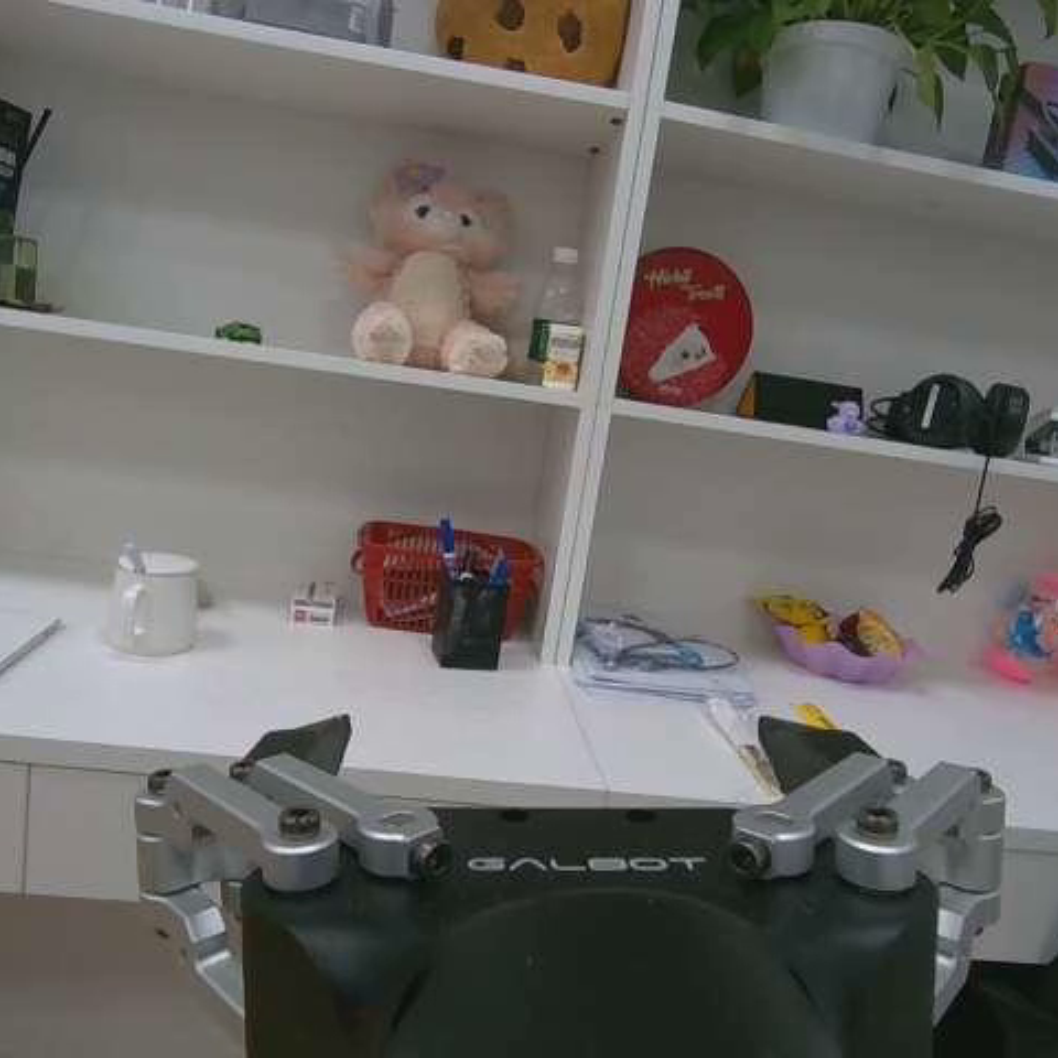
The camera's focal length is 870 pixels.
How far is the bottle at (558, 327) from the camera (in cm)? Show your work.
Real size ≈ 19.0 cm
Edge pixels: (551, 387), (569, 247)
Size in pixels = √((569 - 551)² + (387 - 247)²) = 141 px
Distance from the camera = focal length · real size / size in pixels = 870 · 19.0 / 141 = 117.2 cm
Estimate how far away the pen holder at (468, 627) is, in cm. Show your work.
Real size ≈ 10.9 cm
Edge pixels: (463, 667), (476, 580)
Size in pixels = √((476 - 463)² + (667 - 580)²) = 88 px
Distance from the camera = focal length · real size / size in pixels = 870 · 10.9 / 88 = 107.8 cm
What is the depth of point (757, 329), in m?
1.304
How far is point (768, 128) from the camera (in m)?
1.018
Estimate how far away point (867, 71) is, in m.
1.028
